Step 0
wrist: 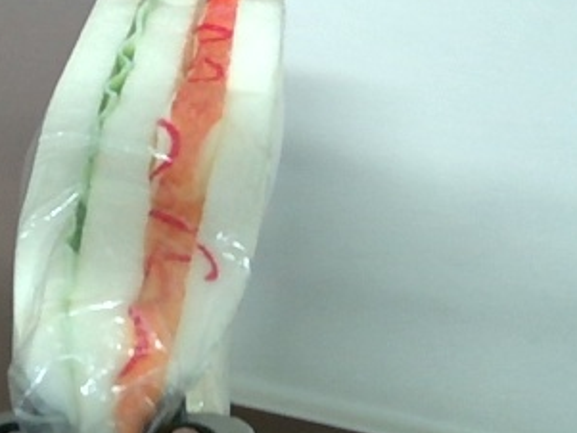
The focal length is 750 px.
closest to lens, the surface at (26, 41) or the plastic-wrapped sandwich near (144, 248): the plastic-wrapped sandwich near (144, 248)
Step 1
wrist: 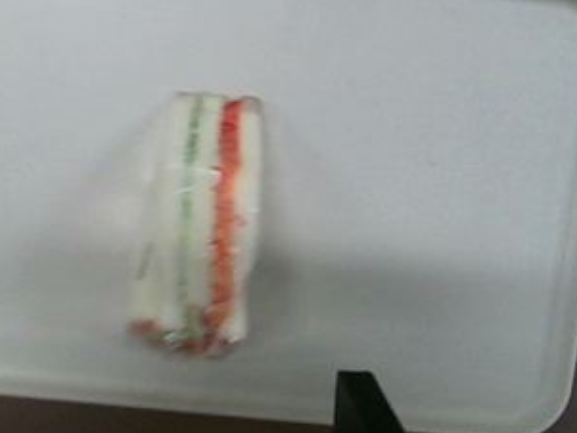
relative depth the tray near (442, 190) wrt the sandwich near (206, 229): 9 cm
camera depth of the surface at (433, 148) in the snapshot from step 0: 38 cm
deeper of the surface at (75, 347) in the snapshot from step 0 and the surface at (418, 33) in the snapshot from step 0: the surface at (418, 33) in the snapshot from step 0
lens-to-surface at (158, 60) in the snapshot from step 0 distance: 16 cm
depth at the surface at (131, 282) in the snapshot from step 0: 13 cm
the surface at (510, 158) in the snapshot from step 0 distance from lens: 39 cm
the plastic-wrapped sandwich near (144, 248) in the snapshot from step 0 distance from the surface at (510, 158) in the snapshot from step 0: 29 cm
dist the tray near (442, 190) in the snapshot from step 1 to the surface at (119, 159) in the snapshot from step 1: 19 cm
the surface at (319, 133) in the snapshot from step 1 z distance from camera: 43 cm
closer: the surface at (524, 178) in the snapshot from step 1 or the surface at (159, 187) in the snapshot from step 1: the surface at (159, 187) in the snapshot from step 1
